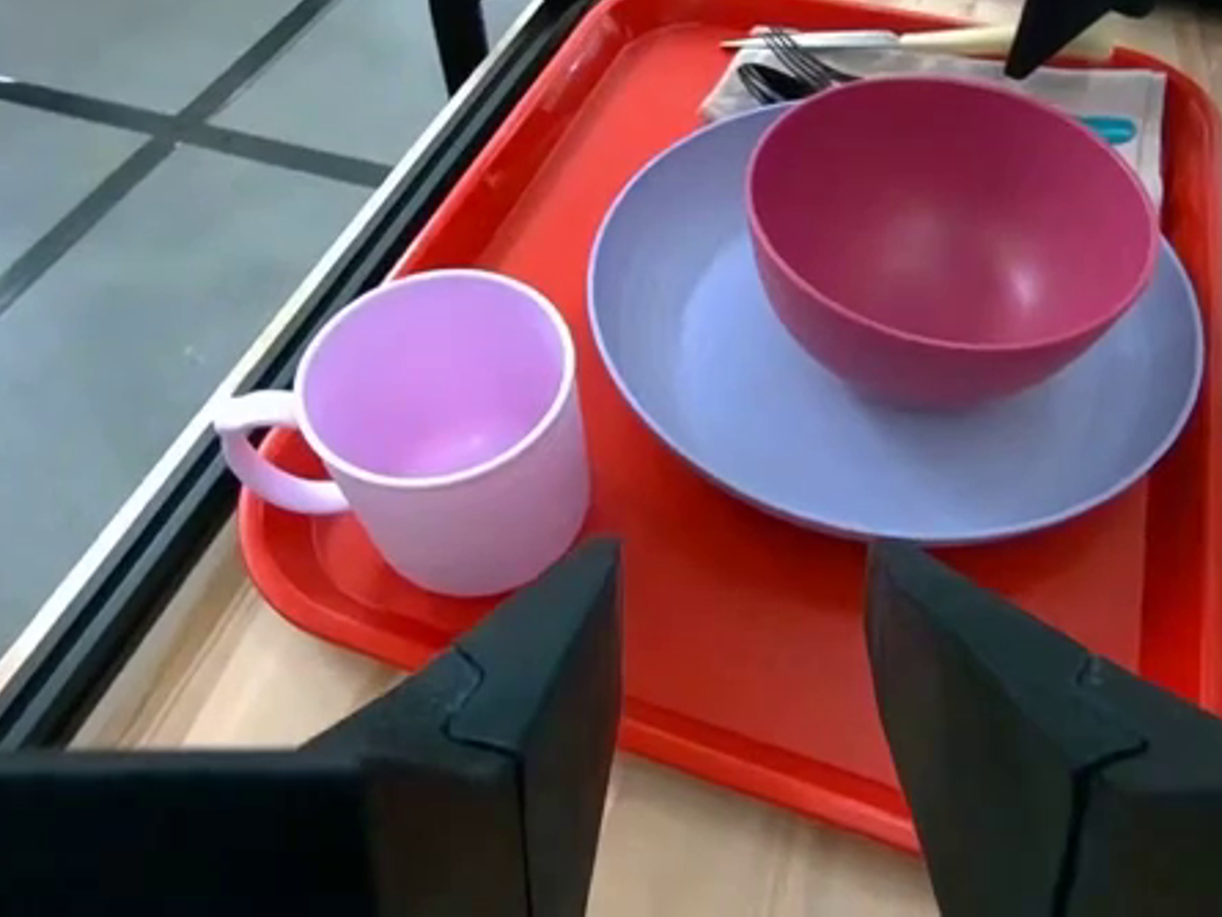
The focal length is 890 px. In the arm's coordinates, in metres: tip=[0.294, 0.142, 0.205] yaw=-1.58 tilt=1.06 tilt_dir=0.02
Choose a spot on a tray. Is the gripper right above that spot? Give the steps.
Tray: at (753, 712)
Spot straight below the gripper: below the picture
Offset right in the picture ≈ 0.005 m
Offset up in the picture ≈ 0.068 m
Picture right, in the arm's axes = (cos(yaw), sin(yaw)) = (cos(-1.58), sin(-1.58)) = (-0.009, -1.000)
Picture up, in the arm's axes = (-sin(yaw), cos(yaw)) = (1.000, -0.009)
Move = offset right × picture right + offset up × picture up = 0.005 × (-0.009, -1.000) + 0.068 × (1.000, -0.009) = (0.068, -0.006) m
Goal = tip + move = (0.294, 0.142) + (0.068, -0.006) = (0.362, 0.136) m
Distance to move = √(0.068² + (-0.006)²) = 0.068 m
Lined up (within 0.02 m)? 0.068 ≥ 0.02, so no
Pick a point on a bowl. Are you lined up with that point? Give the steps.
Bowl: at (954, 221)
Spot straight below the gripper: below the picture
Offset right in the picture ≈ 0.103 m
Offset up in the picture ≈ 0.264 m
Picture right, in the arm's axes = (cos(yaw), sin(yaw)) = (cos(-1.58), sin(-1.58)) = (-0.009, -1.000)
Picture up, in the arm's axes = (-sin(yaw), cos(yaw)) = (1.000, -0.009)
Move = offset right × picture right + offset up × picture up = 0.103 × (-0.009, -1.000) + 0.264 × (1.000, -0.009) = (0.263, -0.105) m
Goal = tip + move = (0.294, 0.142) + (0.263, -0.105) = (0.557, 0.037) m
Distance to move = √(0.263² + (-0.105)²) = 0.283 m
Lined up (within 0.02 m)? 0.283 ≥ 0.02, so no
